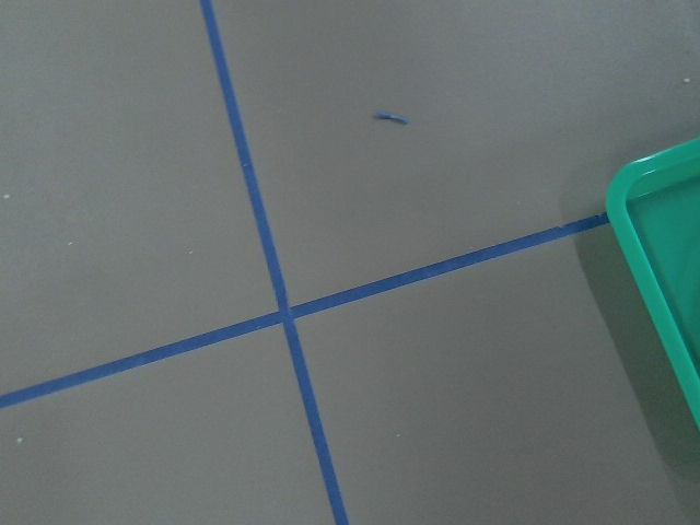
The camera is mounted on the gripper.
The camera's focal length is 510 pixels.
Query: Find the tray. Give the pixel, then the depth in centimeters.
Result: [656, 252], 41.2 centimeters
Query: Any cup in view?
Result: No
